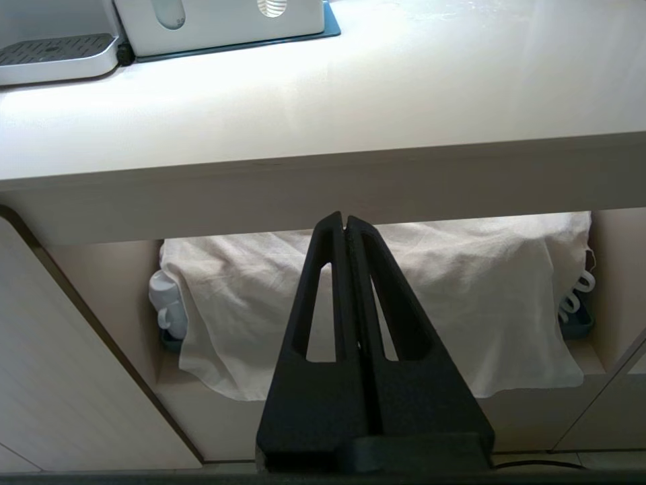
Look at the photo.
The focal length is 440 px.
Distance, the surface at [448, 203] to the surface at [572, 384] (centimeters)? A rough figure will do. 52 centimeters
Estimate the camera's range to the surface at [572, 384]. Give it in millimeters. 772 millimeters
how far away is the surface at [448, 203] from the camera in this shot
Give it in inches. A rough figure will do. 18 inches
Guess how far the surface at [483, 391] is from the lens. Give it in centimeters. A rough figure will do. 76 centimeters
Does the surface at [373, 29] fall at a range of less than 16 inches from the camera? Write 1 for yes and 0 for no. 0
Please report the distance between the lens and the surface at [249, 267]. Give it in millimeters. 754 millimeters
